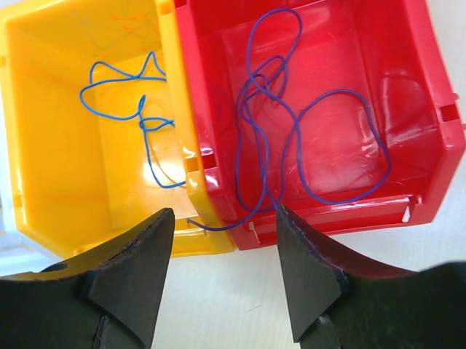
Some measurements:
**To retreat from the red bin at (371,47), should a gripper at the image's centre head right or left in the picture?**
Left.

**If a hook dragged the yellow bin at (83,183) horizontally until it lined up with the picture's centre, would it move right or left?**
Right.

